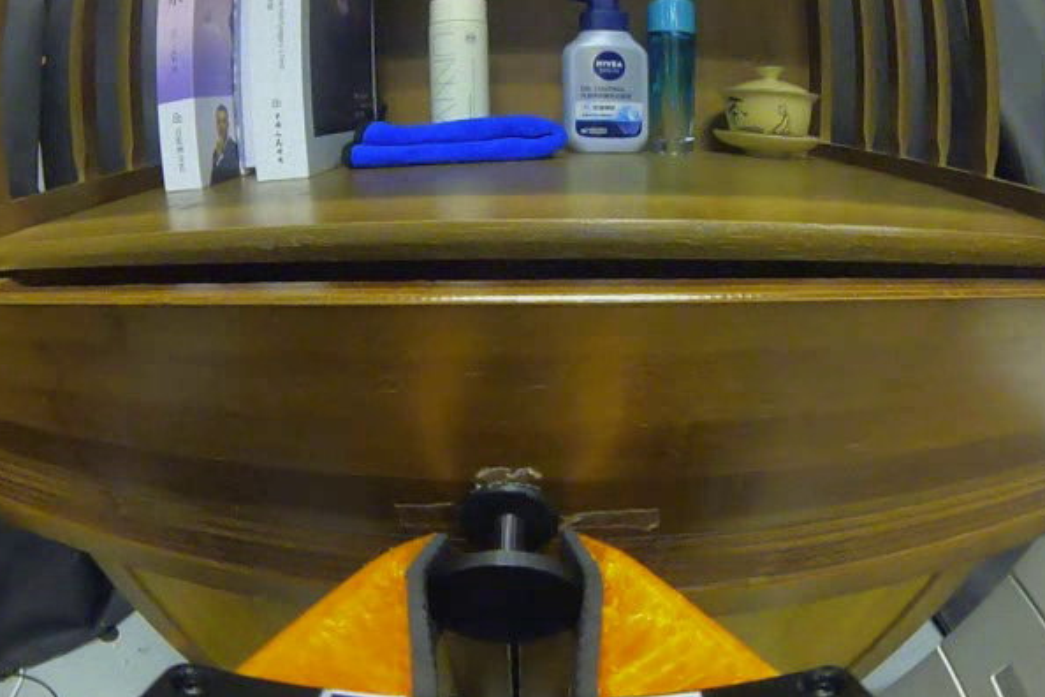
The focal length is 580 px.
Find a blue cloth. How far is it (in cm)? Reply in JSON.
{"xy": [511, 138], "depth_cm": 35.1}
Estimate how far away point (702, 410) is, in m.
0.153
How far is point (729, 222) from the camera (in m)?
0.174
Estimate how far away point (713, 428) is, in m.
0.155
